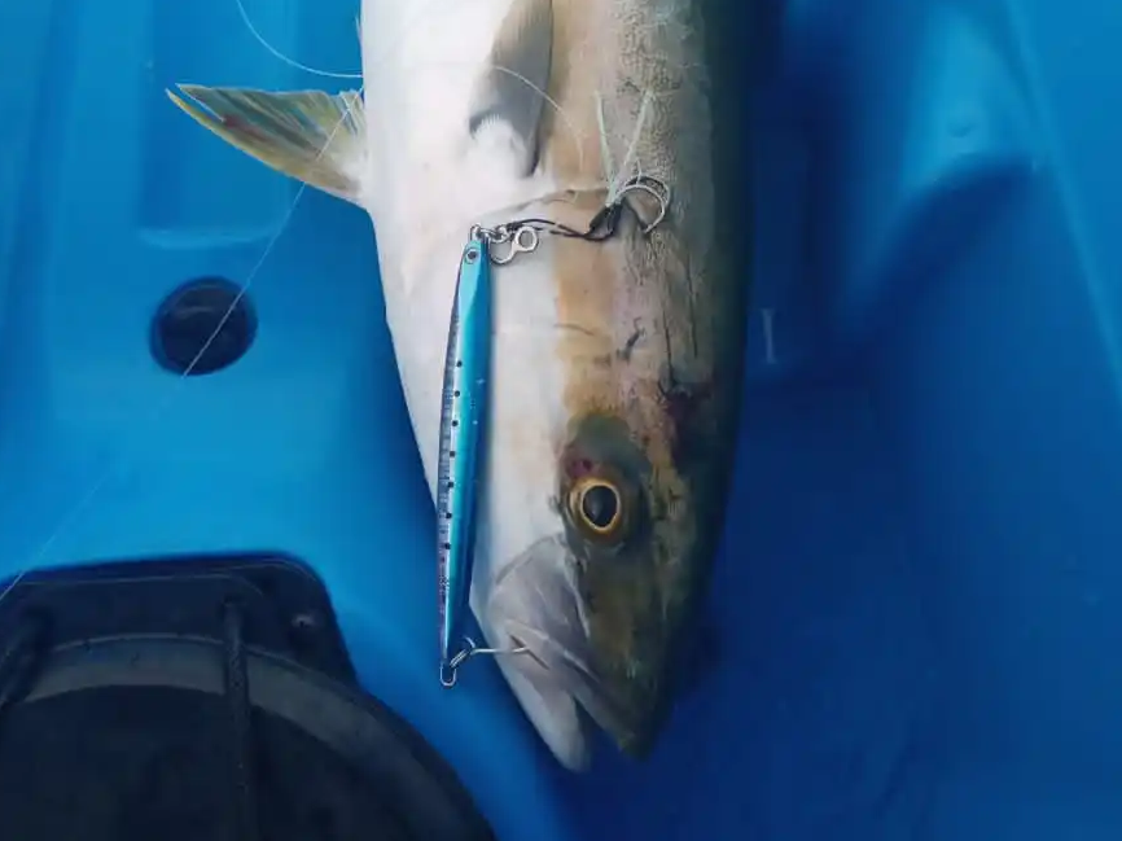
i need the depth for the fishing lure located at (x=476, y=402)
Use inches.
approximately 22.4 in
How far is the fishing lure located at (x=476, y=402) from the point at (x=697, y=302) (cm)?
approximately 7.5 cm
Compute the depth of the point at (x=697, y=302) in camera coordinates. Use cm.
approximately 57.8 cm
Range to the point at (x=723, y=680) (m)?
approximately 0.642 m
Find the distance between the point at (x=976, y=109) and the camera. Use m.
approximately 0.567 m
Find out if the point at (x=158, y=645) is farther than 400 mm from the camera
yep
